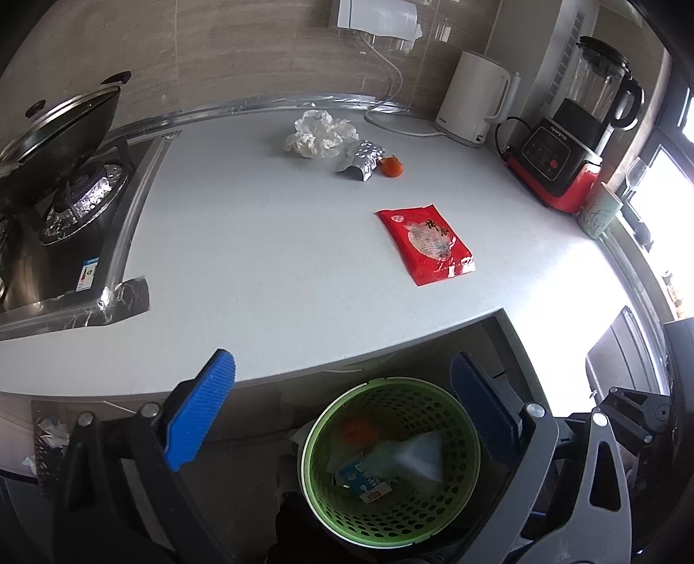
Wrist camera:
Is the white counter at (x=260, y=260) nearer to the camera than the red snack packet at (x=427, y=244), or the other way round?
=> The white counter, I think.
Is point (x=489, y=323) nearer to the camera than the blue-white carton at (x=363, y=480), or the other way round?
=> Point (x=489, y=323), I think.
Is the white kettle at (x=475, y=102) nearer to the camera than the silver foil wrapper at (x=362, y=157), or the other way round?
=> The silver foil wrapper, I think.
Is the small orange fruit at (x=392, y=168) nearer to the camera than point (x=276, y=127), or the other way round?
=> The small orange fruit at (x=392, y=168), I think.
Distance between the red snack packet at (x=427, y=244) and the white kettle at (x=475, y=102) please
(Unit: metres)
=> That's roughly 0.474m.
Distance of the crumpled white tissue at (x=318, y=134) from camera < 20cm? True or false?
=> false
